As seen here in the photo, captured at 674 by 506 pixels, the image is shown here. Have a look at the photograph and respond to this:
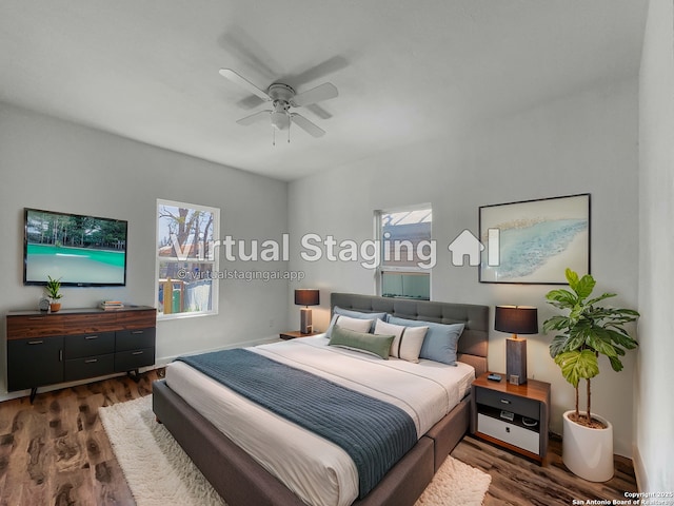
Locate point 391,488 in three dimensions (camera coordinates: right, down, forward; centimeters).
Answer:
(28, 120, 161)

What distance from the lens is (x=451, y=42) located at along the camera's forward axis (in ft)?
7.09

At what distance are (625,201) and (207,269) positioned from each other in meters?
4.79

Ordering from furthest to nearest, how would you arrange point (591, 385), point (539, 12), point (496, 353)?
point (496, 353) > point (591, 385) > point (539, 12)

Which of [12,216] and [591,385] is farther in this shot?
[12,216]

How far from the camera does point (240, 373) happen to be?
256 cm

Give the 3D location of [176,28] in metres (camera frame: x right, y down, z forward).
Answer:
(-1.05, -1.47, 2.08)

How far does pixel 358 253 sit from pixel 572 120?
269cm

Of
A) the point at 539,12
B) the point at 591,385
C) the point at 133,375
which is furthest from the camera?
the point at 133,375

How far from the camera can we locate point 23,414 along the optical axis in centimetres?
288

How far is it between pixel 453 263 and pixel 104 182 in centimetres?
418

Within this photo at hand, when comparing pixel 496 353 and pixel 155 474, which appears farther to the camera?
pixel 496 353

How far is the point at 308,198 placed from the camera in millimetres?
5238

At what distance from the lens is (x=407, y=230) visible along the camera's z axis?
13.2 feet

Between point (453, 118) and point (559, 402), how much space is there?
2.78m

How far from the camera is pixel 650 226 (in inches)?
73.3

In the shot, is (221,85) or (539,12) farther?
(221,85)

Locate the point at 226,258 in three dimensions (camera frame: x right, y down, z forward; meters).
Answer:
(-1.70, 0.09, 4.88)

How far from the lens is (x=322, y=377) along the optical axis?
2.52 metres

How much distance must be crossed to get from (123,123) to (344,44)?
2.71m

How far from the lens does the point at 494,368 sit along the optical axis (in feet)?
10.2

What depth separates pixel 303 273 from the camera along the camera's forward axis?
5.31 meters

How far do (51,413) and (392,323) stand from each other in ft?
11.1
